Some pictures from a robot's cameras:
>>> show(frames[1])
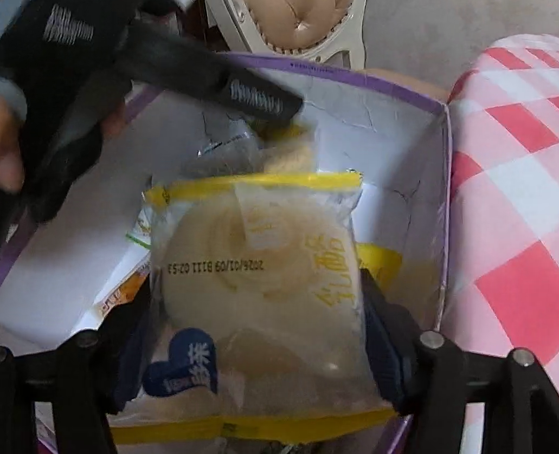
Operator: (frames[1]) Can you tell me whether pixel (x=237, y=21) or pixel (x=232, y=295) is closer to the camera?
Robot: It looks like pixel (x=232, y=295) is nearer.
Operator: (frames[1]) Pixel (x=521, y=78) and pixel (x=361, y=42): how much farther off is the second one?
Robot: My estimate is 0.578 m.
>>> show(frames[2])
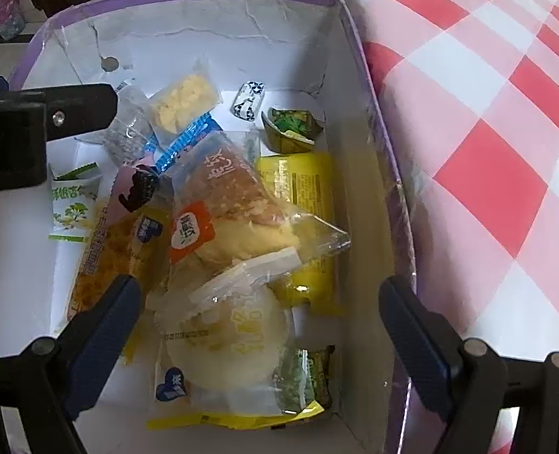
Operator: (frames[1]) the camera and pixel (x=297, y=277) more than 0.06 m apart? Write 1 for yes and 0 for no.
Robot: 1
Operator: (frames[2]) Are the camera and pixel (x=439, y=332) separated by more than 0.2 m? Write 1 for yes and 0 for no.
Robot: 0
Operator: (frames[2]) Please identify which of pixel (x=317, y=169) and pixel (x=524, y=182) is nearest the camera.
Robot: Pixel (x=524, y=182), I think.
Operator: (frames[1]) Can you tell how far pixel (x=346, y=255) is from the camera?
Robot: Estimated at 0.096 m.
